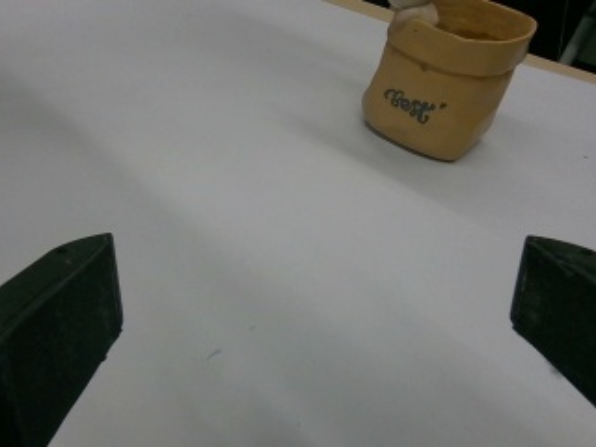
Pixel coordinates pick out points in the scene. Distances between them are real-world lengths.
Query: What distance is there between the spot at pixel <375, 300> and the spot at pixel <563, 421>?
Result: 7.9 centimetres
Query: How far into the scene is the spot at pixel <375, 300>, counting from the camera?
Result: 18.2 centimetres
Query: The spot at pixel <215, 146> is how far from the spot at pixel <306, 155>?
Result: 5.8 centimetres
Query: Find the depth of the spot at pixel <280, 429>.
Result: 14.1 centimetres
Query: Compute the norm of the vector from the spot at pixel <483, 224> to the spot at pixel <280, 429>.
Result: 15.2 centimetres
